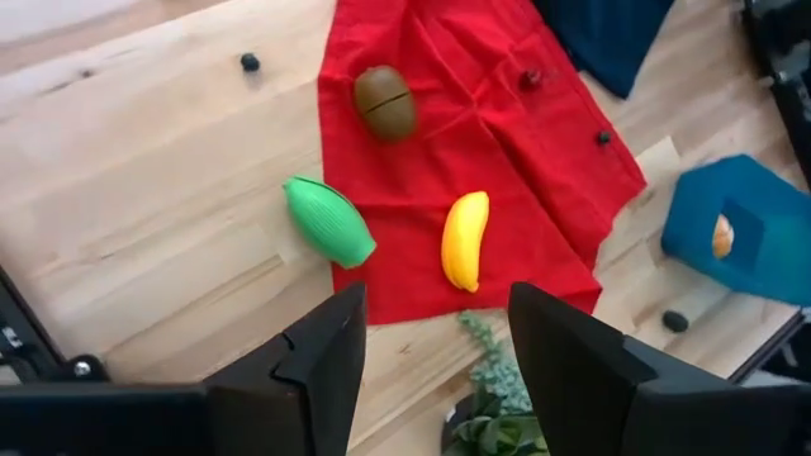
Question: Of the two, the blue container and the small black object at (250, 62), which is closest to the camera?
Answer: The small black object

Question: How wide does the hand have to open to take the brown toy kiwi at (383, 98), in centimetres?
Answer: Around 4.5 cm

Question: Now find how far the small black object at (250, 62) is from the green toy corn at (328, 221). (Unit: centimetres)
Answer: Around 15.4 cm

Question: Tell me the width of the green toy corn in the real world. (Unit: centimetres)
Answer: Around 4.7 cm

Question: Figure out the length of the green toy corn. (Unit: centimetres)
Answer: Around 8.9 cm

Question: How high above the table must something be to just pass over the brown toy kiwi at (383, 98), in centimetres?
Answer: Around 4.8 cm

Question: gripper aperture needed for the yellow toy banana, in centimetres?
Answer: Around 3.4 cm

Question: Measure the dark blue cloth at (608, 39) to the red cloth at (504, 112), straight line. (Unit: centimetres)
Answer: Around 17.4 cm

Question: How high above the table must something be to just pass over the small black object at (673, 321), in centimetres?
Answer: Around 1.8 cm

